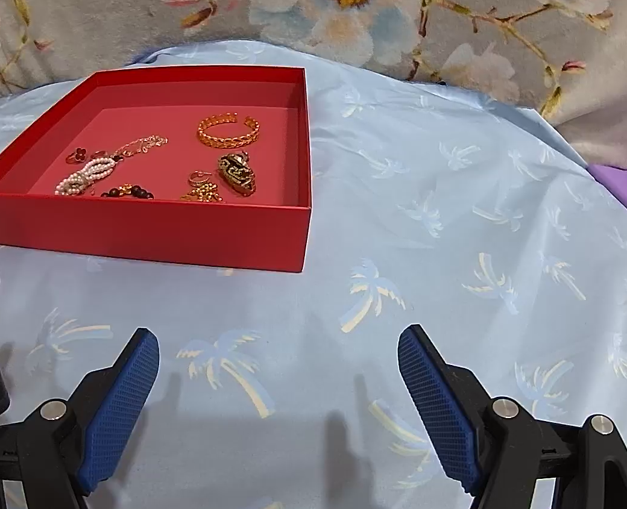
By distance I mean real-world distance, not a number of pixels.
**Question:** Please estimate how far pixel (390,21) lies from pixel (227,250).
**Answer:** ~389 millimeters.

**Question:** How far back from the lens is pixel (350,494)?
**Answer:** ~128 millimeters.

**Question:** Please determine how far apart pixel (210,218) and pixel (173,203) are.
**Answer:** ~22 millimeters.

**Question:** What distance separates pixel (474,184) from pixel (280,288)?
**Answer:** ~224 millimeters.

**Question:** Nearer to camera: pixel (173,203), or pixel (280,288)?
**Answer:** Pixel (173,203).

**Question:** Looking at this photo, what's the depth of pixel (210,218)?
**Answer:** ~194 millimeters.

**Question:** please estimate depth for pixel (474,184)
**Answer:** ~329 millimeters.

